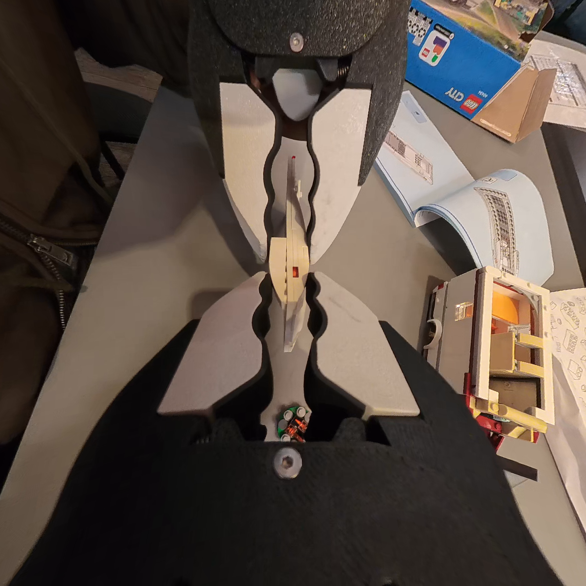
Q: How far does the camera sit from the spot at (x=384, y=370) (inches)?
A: approximately 2.9 inches
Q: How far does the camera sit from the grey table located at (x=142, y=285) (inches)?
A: approximately 8.8 inches
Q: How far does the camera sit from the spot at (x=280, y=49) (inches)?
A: approximately 4.1 inches
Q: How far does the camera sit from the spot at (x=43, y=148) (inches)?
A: approximately 6.4 inches
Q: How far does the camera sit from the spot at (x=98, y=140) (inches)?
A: approximately 9.1 inches
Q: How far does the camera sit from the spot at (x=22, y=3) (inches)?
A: approximately 5.8 inches
